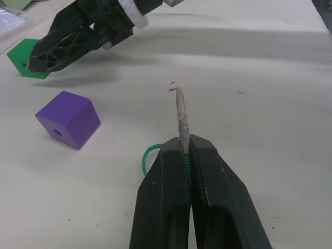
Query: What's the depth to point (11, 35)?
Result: around 28.5 centimetres
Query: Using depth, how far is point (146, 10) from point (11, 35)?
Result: around 22.4 centimetres
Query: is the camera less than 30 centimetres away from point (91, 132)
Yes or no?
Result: yes
